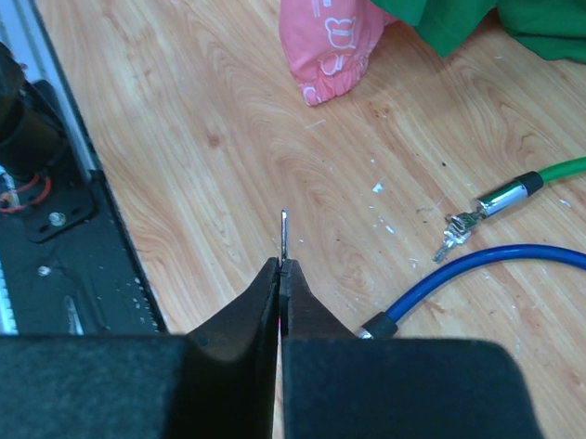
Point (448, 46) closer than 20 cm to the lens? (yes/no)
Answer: No.
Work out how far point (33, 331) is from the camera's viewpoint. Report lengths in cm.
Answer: Approx. 36.1 cm.
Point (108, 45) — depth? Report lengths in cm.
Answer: Approx. 48.5 cm.
